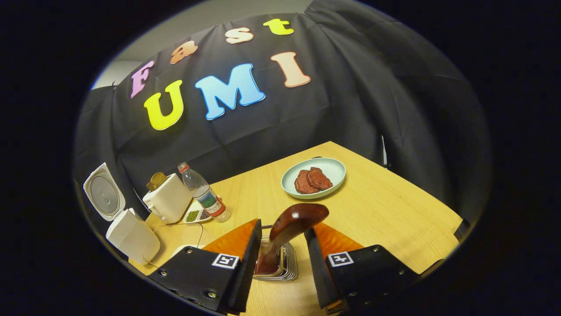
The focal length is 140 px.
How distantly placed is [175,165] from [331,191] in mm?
868

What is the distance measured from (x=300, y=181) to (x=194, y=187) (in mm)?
309

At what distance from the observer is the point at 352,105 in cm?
62.1

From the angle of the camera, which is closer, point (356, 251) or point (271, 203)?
point (356, 251)

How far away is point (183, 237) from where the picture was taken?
324mm

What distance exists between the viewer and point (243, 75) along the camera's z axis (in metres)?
0.608

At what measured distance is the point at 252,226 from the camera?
12.2 cm

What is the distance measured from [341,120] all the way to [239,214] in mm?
701

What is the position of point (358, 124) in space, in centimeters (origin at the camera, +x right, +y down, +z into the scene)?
(40.3, -21.6, 64.1)

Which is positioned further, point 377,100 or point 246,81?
point 246,81

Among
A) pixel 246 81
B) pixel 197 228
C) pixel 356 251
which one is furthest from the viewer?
pixel 246 81

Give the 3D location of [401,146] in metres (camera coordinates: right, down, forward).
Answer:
(0.536, -0.070, 0.455)

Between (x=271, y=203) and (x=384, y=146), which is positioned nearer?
(x=271, y=203)

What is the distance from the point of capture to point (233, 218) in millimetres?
374

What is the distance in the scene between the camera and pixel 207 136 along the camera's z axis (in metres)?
0.685

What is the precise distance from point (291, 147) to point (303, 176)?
34.1 cm

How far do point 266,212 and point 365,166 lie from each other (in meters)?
0.334

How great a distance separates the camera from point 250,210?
39.3cm

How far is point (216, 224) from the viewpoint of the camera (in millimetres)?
368

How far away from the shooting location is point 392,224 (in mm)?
181

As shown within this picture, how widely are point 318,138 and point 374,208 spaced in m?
0.570

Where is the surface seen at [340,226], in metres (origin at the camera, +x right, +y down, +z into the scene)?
(0.120, 0.151, 0.239)

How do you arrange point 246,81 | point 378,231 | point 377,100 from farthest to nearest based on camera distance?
1. point 246,81
2. point 377,100
3. point 378,231
